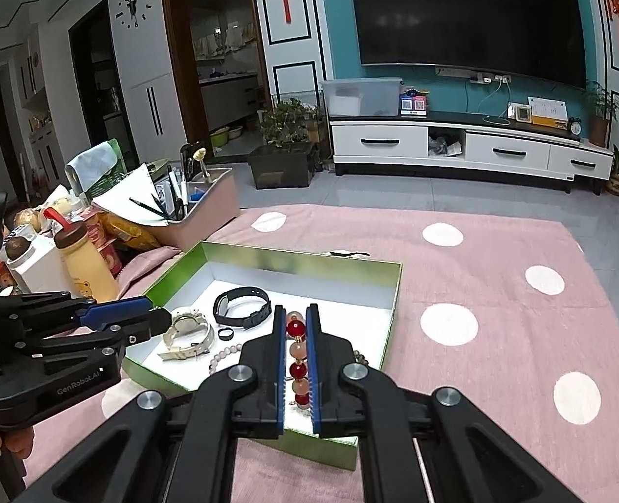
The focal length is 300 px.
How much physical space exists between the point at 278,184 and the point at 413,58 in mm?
1224

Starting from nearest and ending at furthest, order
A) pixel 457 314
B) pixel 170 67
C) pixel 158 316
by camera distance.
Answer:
pixel 158 316 < pixel 457 314 < pixel 170 67

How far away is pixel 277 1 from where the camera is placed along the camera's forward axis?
1.56 meters

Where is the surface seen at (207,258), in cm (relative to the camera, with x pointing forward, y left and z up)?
(41.9, 14.8, -1.1)

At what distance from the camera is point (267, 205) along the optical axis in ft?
5.63

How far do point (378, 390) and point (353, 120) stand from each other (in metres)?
1.81

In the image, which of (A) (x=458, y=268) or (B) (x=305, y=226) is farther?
(B) (x=305, y=226)

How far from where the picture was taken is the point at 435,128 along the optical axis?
5.250ft

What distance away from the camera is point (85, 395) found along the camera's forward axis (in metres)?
0.10

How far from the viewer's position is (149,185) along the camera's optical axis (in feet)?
1.77

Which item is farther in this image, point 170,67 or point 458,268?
point 170,67

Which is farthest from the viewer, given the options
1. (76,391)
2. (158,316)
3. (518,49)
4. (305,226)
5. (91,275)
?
(518,49)

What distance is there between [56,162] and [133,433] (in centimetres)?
416.2

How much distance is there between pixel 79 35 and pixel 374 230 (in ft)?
14.11

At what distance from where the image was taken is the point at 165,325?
191 mm

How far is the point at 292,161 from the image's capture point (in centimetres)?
177.3

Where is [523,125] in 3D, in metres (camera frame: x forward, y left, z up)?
(1.413, -1.360, 0.763)

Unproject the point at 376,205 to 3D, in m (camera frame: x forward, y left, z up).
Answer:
(1.554, -0.354, 0.243)

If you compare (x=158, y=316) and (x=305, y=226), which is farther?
(x=305, y=226)

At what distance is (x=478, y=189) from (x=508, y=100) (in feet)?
2.37

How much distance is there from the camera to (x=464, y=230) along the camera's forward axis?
0.48m

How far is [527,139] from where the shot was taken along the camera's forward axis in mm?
1367

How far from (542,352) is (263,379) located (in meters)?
0.34
